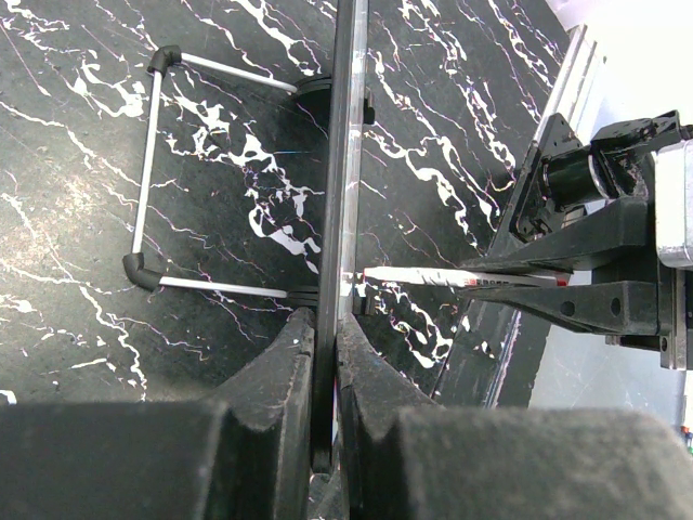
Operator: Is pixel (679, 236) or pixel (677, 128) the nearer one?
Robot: pixel (679, 236)
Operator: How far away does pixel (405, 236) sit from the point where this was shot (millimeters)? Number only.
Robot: 408
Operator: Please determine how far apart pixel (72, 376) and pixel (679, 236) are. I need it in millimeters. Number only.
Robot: 279
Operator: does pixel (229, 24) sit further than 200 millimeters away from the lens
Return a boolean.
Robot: True
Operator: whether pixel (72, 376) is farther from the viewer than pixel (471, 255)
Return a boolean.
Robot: False
